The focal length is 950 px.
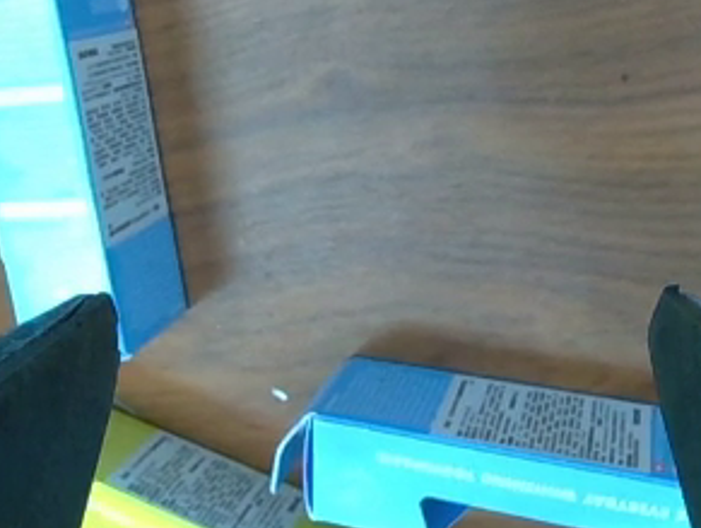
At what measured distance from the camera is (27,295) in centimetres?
26.2

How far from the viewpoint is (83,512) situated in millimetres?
137

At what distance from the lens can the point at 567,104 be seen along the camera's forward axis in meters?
0.236

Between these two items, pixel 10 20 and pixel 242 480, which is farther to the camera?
pixel 242 480

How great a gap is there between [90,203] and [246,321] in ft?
0.212

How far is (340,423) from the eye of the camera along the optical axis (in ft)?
0.807

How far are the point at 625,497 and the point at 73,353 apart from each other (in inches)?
5.81

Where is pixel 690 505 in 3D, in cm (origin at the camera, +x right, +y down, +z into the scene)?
(4.8, 3.4, 13.3)

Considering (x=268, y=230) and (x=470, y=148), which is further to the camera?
(x=268, y=230)

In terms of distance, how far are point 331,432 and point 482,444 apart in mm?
39

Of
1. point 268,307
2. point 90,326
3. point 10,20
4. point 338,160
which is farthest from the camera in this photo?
point 268,307

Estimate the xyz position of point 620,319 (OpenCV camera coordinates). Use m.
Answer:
(0.072, 0.015, 0.252)

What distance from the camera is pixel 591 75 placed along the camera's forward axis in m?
0.232

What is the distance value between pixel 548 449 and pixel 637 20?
0.107 meters

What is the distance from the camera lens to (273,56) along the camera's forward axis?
10.09 inches

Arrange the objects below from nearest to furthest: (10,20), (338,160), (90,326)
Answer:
(90,326) < (10,20) < (338,160)

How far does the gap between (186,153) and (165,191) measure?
14 mm

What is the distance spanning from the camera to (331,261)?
0.273 metres

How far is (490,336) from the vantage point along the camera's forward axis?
0.265 metres

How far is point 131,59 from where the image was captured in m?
0.262

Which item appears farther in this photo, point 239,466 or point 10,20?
point 239,466

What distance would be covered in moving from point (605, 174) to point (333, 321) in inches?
3.53

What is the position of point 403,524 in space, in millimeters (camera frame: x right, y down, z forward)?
(14, 67, 251)
